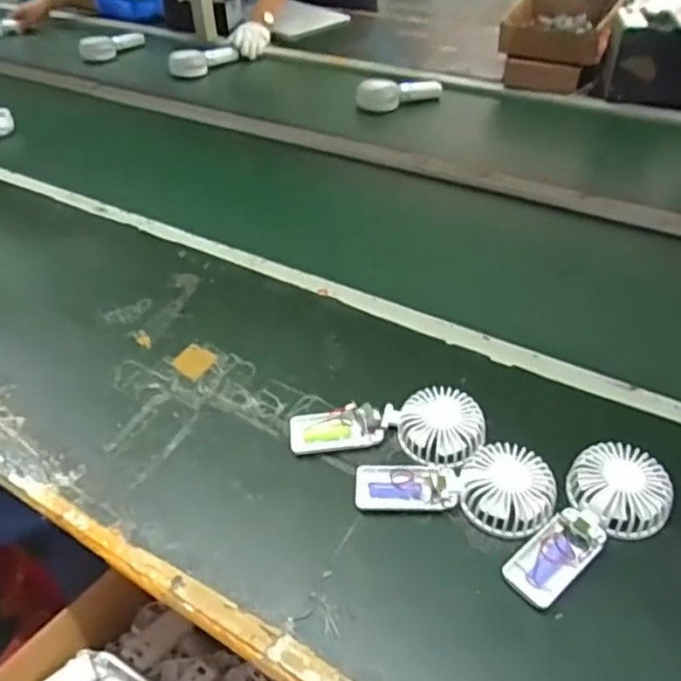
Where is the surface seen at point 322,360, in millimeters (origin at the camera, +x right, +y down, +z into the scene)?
(-21, 23, 719)

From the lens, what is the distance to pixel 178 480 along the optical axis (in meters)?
0.63

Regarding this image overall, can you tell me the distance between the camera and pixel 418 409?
2.059 ft

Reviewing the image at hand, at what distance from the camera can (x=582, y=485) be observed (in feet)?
1.84

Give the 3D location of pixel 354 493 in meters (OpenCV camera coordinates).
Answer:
(0.013, 0.146, 0.588)

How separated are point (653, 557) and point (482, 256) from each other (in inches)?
28.80

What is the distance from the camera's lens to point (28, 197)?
3.308 feet

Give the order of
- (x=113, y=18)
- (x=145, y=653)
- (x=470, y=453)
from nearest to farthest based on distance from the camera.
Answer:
(x=470, y=453), (x=145, y=653), (x=113, y=18)

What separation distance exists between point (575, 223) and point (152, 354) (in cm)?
73.0

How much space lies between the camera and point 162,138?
134.1cm

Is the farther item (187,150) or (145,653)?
(187,150)

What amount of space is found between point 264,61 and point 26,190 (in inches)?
28.33

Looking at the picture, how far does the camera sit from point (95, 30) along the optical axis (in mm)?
1771

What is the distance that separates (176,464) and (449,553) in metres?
0.29

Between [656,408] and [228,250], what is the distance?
591 millimetres

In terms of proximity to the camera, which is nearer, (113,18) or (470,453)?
(470,453)

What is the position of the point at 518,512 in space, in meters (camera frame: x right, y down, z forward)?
(0.156, 0.151, 0.540)

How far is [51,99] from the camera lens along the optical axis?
1280 millimetres

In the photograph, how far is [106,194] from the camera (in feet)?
4.52

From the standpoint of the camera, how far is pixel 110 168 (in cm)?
136.0

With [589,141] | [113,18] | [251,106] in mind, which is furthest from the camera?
[113,18]

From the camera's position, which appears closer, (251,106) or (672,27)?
(672,27)

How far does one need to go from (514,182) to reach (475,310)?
0.924ft
